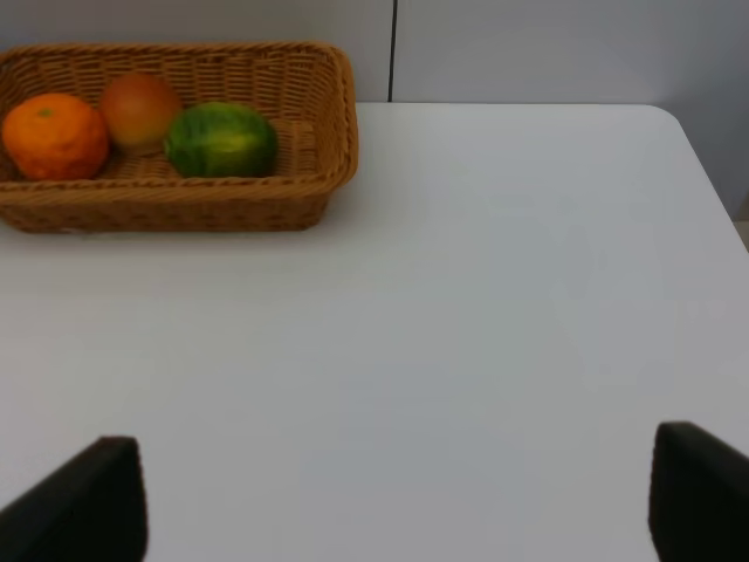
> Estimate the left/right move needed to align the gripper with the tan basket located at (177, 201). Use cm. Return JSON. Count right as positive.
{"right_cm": -13.6}
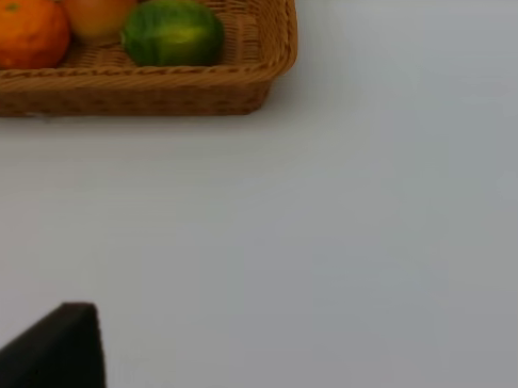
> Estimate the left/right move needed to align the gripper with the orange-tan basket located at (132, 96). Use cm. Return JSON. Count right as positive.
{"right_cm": -14.4}
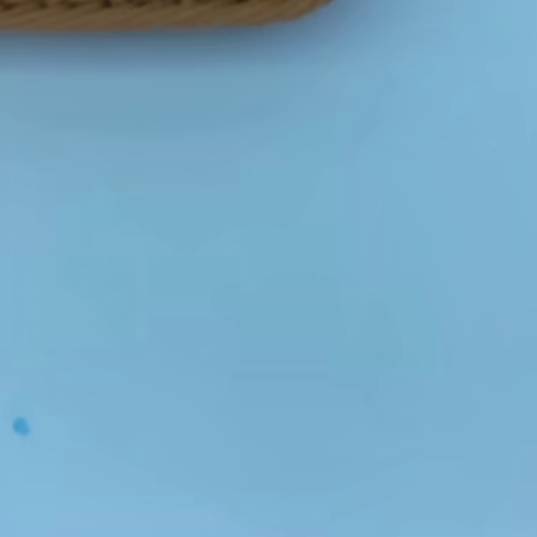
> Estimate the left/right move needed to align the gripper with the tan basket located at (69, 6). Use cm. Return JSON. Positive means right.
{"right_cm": -7.1}
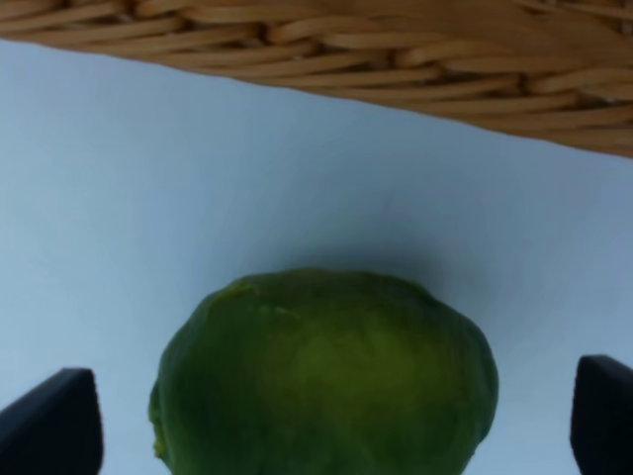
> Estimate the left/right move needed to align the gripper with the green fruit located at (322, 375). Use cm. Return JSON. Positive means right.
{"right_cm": -0.3}
